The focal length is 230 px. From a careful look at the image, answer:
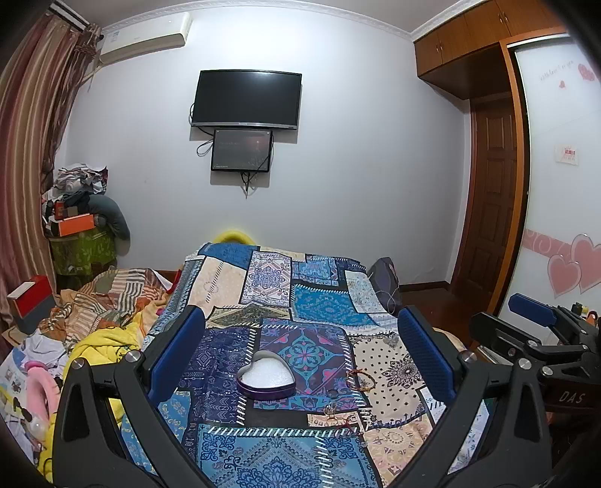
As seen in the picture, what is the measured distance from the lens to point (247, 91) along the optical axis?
127.3cm

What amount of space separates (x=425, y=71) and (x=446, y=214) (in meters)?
1.355

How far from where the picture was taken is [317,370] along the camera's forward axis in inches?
15.41

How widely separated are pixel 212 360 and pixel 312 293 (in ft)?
1.640

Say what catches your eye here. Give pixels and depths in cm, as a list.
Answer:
- patchwork quilt (327,304): 77.8 cm
- purple heart-shaped tin (266,379): 33.6 cm

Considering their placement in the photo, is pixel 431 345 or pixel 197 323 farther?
pixel 197 323

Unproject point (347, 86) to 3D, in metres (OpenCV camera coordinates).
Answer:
(0.347, -1.173, 1.433)

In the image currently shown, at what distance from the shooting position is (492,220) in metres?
1.476

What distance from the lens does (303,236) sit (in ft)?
5.533

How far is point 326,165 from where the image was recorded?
61.90 inches

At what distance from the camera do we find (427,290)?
6.633ft

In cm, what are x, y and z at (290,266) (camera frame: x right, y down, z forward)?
(-4.6, 9.8, 91.8)

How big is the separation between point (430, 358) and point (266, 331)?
451mm

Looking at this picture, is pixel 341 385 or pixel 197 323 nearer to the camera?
pixel 197 323

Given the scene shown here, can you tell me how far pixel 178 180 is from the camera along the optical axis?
141.0cm

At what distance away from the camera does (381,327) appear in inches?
21.54

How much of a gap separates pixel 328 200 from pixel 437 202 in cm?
105.2

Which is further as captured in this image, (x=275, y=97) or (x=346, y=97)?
(x=346, y=97)
